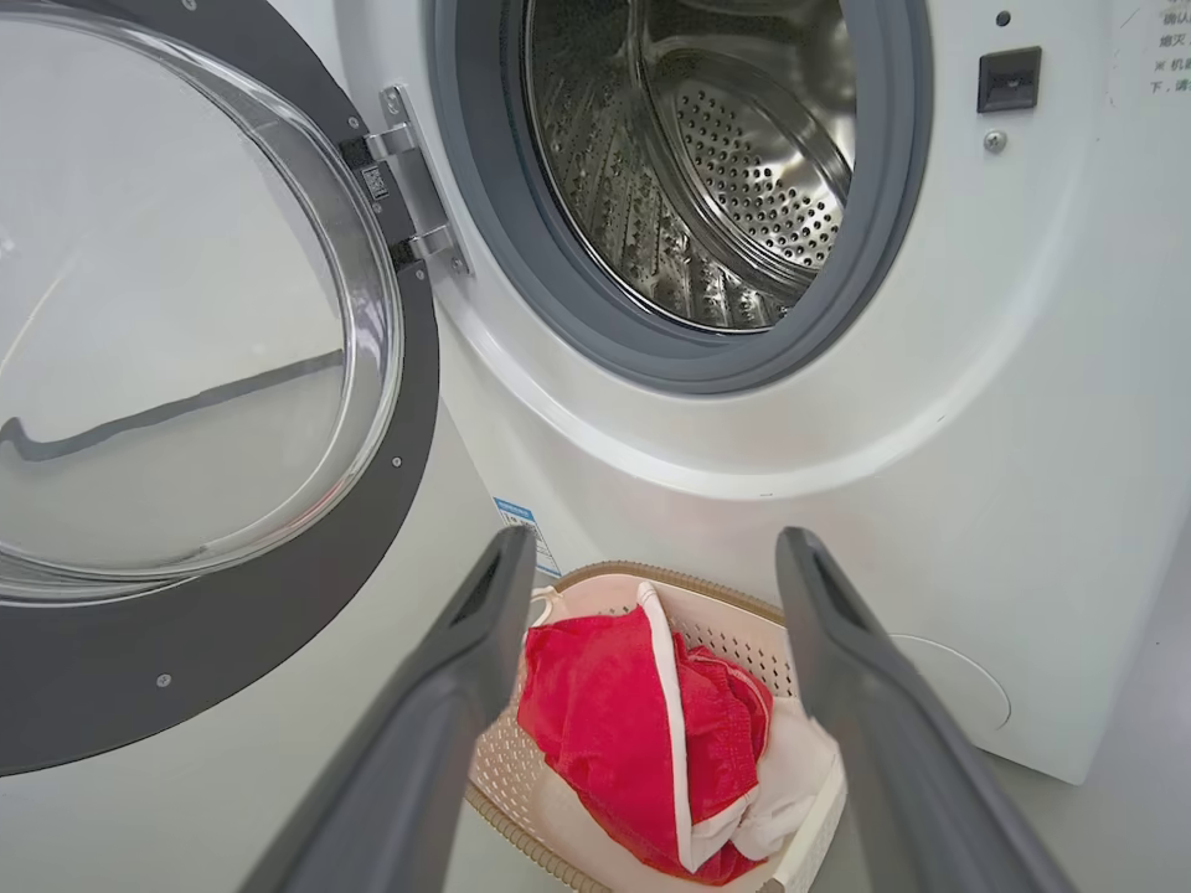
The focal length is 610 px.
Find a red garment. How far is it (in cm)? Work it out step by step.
Pixel: (594, 711)
Opposite edges: (590, 814), (715, 657)
Span in pixels = sqrt((715 - 590)^2 + (814 - 657)^2) = 201 px
Real span ≈ 14.3 cm
Depth = focal length * real span / span in pixels = 610 * 14.3 / 201 = 43.4 cm
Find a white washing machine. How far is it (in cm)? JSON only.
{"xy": [622, 175], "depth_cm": 63.4}
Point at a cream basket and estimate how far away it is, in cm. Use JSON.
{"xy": [506, 783], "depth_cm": 48.4}
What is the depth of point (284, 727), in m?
0.663
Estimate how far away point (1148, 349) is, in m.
0.242
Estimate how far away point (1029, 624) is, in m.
0.351
